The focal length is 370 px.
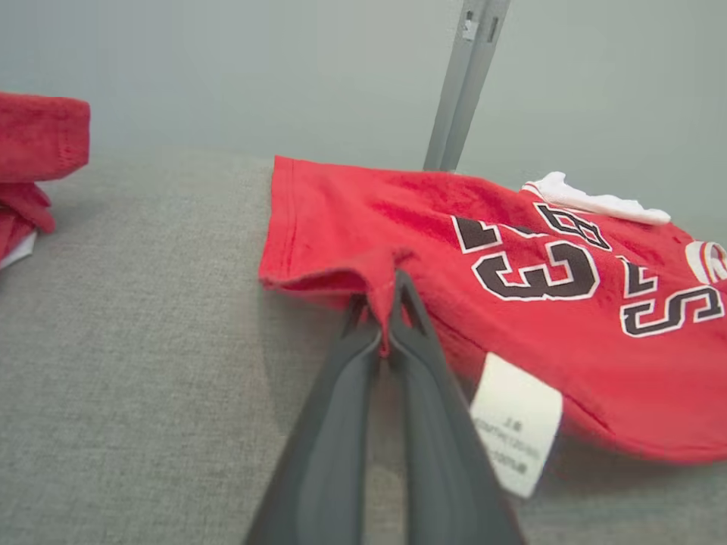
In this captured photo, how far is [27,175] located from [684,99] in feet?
3.05

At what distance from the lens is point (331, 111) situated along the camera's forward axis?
0.59 meters

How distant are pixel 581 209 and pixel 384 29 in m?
0.39

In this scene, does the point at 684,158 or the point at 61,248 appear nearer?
the point at 61,248

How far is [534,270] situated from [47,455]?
0.26 m

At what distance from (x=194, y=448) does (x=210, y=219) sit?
0.16m

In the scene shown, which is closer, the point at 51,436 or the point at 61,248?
the point at 51,436

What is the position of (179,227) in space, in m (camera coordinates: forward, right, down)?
(0.243, -0.120, -0.030)

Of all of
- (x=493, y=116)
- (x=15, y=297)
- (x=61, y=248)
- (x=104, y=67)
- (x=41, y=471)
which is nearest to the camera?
(x=41, y=471)

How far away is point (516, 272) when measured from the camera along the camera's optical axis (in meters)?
0.24

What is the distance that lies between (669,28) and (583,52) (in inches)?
5.65

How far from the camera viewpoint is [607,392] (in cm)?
17.8

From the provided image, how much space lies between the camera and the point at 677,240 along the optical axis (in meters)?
0.31

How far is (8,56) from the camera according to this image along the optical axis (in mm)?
481

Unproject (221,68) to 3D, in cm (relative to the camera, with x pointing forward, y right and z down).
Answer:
(53.1, -20.7, -29.9)

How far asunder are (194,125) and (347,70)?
0.839 feet

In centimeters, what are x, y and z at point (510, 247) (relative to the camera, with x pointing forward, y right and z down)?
(25.2, 10.1, -1.8)

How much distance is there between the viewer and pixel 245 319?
194 millimetres

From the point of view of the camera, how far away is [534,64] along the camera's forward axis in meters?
0.58

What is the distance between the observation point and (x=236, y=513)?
5.21 inches

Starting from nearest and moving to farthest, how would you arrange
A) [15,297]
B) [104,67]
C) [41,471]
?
[41,471], [15,297], [104,67]

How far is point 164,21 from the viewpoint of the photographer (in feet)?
1.58

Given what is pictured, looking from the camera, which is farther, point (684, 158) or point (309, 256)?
point (684, 158)
